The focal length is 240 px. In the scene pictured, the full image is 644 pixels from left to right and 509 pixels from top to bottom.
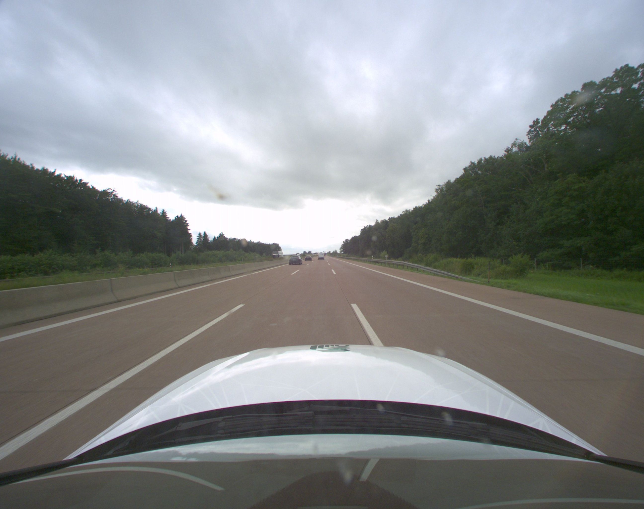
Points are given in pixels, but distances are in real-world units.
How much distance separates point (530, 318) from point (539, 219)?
3319 cm

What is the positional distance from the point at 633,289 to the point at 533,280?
19.8 ft

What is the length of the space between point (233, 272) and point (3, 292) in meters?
14.0

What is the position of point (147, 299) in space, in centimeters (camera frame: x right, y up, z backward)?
(-658, -169, -884)

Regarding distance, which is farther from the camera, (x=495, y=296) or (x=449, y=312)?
(x=495, y=296)

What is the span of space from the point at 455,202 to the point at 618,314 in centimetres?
5820

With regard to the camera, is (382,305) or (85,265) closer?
(382,305)

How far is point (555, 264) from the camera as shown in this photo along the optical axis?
3142 cm

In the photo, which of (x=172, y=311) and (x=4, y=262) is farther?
(x=4, y=262)

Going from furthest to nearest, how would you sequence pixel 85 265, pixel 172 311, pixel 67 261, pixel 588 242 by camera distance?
pixel 85 265, pixel 67 261, pixel 588 242, pixel 172 311

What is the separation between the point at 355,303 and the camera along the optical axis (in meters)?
7.52

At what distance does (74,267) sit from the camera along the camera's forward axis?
4268 cm

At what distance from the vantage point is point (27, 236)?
4973 cm

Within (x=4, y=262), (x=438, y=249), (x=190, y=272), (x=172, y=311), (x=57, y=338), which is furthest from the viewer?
(x=438, y=249)

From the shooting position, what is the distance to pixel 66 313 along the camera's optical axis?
6.69 metres

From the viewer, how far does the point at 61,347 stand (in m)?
4.14

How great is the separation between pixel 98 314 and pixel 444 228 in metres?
60.8

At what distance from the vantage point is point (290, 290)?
412 inches

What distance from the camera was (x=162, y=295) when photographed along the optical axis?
9.72 meters

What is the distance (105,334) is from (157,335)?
3.65 ft

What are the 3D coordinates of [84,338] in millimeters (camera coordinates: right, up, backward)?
(-4607, -1604, -4584)

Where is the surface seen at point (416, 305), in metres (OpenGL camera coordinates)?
(2.71, -1.55, -7.27)

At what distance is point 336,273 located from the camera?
19.6m
